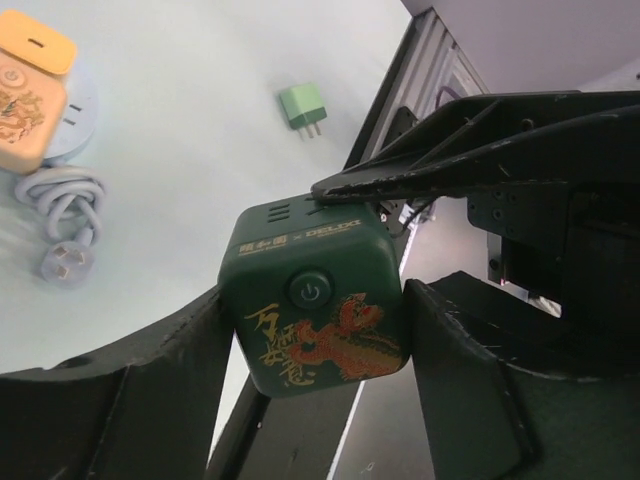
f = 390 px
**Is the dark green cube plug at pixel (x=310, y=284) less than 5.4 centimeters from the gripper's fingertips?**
yes

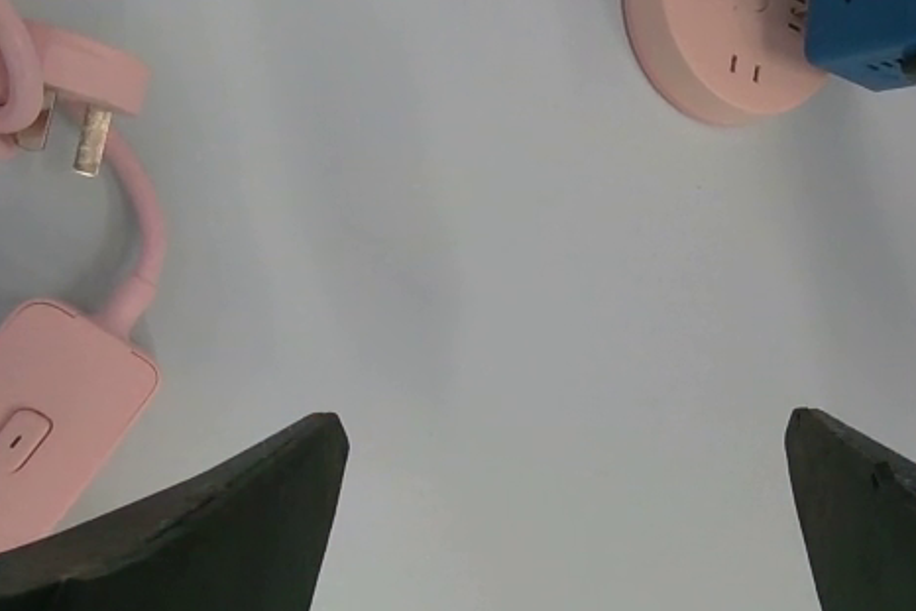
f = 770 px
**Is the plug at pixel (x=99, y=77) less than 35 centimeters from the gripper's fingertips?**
yes

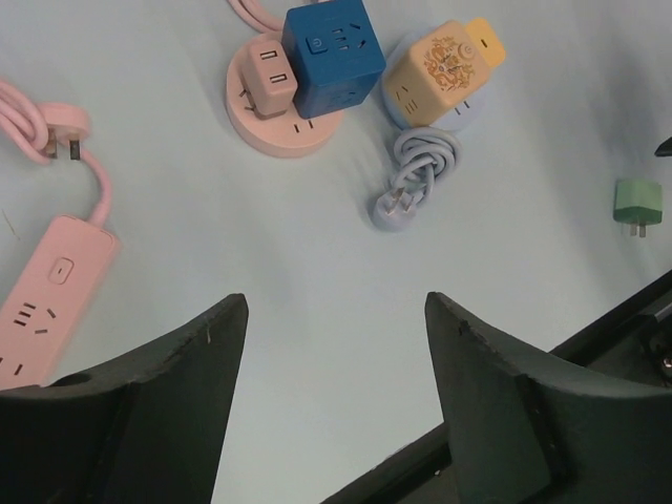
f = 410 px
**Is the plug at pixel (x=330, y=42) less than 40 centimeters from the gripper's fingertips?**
yes

